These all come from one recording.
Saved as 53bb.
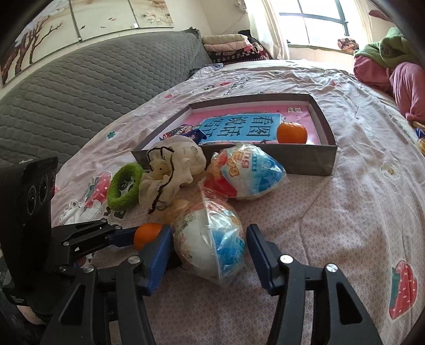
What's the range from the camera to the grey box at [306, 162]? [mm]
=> 151
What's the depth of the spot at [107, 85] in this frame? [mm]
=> 620
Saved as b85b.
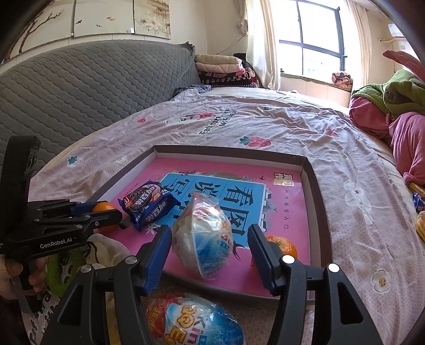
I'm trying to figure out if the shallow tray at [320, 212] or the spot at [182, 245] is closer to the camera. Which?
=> spot at [182, 245]
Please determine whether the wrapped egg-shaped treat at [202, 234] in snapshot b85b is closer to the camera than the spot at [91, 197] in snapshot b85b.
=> yes
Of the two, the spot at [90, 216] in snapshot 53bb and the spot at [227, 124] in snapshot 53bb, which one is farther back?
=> spot at [227, 124] in snapshot 53bb
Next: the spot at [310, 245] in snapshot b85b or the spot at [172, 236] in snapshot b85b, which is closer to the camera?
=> spot at [172, 236] in snapshot b85b
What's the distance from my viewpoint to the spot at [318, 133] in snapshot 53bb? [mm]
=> 193
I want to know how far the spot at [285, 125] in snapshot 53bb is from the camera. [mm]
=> 172
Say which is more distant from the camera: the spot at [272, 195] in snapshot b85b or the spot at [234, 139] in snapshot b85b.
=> spot at [234, 139] in snapshot b85b
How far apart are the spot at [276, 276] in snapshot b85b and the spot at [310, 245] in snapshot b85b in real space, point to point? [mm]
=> 107
